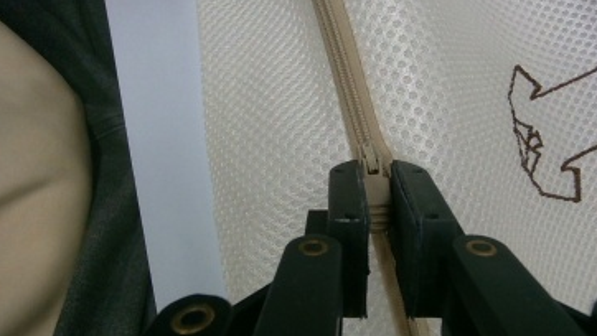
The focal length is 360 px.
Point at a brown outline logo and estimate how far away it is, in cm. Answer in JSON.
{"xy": [533, 145], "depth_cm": 15.3}
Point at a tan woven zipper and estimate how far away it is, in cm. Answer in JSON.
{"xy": [366, 142], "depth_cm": 10.7}
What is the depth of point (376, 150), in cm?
10.5
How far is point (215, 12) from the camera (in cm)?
16.4
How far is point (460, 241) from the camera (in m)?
0.072
